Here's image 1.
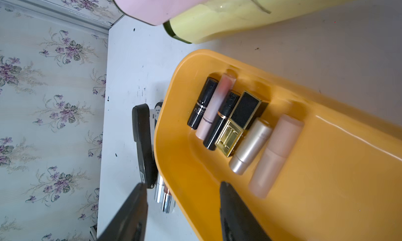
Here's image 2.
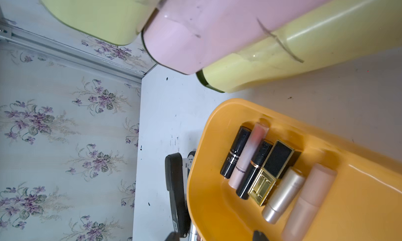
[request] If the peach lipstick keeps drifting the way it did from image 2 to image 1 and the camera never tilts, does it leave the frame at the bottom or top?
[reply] Top
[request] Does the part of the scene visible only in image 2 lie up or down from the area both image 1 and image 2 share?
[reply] Up
